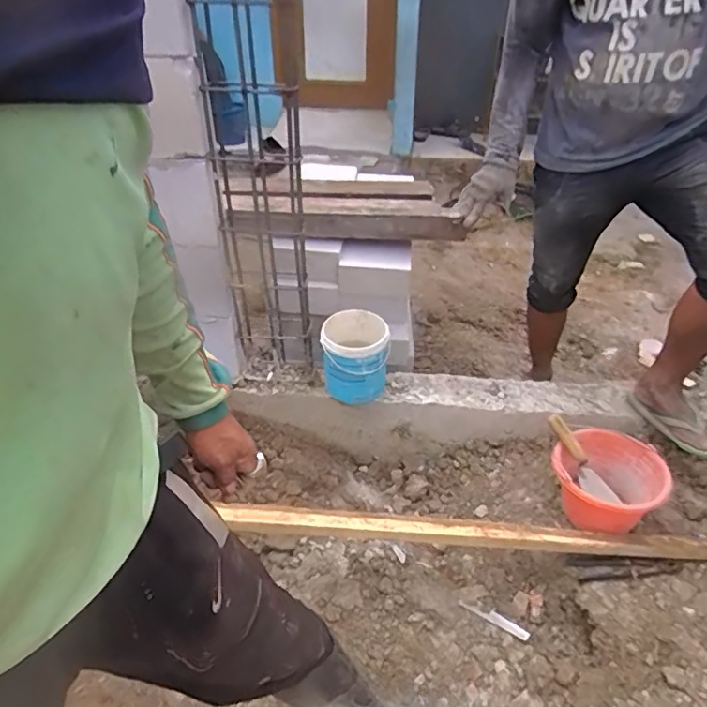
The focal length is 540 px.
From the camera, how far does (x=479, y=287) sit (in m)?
2.511

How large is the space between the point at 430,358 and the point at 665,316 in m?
1.155

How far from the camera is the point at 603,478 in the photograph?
1327 millimetres

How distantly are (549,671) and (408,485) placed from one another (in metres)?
0.546

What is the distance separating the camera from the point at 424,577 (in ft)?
4.063

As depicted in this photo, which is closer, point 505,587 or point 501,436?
point 505,587

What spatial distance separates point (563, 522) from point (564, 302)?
591 mm

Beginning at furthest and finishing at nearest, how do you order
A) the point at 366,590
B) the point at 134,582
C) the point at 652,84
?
the point at 366,590 > the point at 652,84 > the point at 134,582

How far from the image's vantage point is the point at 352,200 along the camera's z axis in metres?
1.459

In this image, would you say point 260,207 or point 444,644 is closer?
point 444,644

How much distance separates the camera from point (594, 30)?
108.4 cm

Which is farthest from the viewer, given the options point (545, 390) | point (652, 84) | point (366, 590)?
point (545, 390)

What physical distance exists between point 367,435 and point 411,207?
0.636m

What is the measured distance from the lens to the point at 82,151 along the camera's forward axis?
0.244 meters

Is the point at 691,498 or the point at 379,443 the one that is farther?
the point at 379,443

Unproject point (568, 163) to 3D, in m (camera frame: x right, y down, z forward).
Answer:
(0.488, -0.430, 1.214)

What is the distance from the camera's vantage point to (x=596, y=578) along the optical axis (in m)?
1.151

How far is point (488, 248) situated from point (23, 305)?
266.5 centimetres

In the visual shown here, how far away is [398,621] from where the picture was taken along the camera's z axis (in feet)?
3.782

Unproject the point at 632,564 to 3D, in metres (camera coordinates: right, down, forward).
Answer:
(0.605, 0.457, 1.162)

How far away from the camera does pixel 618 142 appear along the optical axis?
3.702ft

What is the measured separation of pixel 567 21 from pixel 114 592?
4.206 ft

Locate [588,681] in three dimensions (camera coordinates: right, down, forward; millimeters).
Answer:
(455, 634, 1037)
